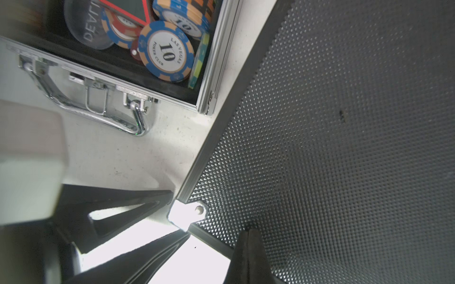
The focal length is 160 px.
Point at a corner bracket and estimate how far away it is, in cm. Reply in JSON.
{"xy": [185, 215], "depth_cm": 10.0}
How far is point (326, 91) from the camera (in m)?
0.093
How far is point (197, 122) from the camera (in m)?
0.148
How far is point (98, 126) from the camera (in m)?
0.157
